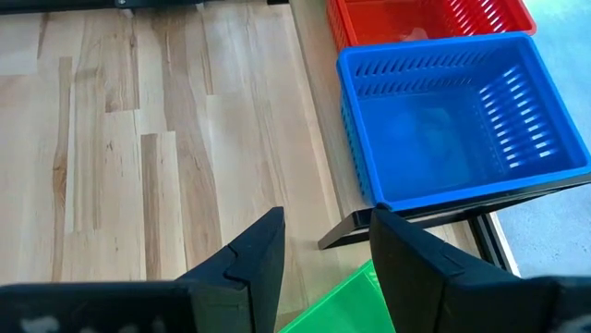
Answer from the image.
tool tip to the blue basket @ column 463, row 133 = 13.9 inches
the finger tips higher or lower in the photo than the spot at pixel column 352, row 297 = higher
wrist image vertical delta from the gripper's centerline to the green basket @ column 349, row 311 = 8.9 inches down
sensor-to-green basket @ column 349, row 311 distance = 13.8 inches
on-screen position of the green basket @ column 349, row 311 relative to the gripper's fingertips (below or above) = below
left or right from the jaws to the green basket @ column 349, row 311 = right
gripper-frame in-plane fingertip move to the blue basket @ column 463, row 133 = 7.8 inches right; 1.6 inches down
